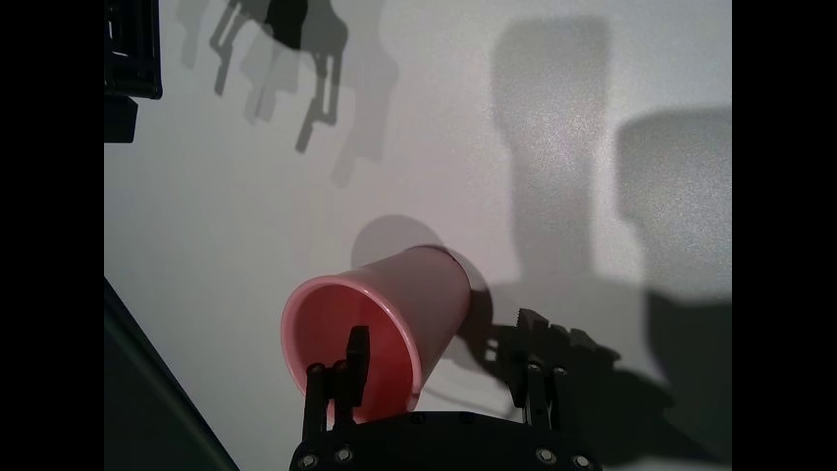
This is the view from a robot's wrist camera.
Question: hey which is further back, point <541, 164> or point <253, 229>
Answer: Point <253, 229>.

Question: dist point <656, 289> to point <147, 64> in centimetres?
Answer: 22.5 cm.

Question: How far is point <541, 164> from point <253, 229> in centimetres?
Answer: 20.9 cm.

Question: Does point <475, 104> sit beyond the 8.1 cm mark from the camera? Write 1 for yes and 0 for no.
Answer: 1

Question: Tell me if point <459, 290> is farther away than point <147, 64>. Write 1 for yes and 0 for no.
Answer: 1

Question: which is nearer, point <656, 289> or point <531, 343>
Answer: Point <656, 289>.

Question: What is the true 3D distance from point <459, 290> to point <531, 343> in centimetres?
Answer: 4.9 cm.

